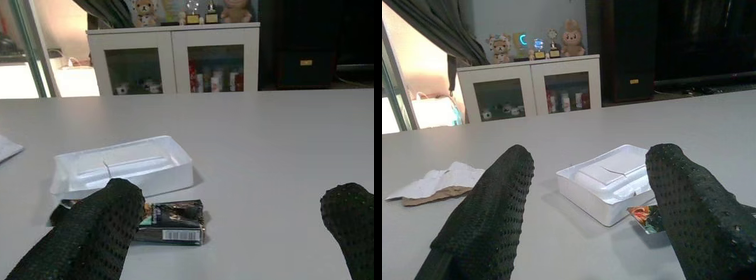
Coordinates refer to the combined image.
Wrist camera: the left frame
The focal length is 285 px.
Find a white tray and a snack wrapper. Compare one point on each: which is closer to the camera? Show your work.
White tray: pixel (121, 170), depth ≈ 31.5 cm
Snack wrapper: pixel (169, 221), depth ≈ 23.9 cm
Depths: 23.9 < 31.5
Closer: snack wrapper
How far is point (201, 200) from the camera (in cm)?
28.6
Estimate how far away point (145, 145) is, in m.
0.366
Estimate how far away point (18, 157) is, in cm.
41.4
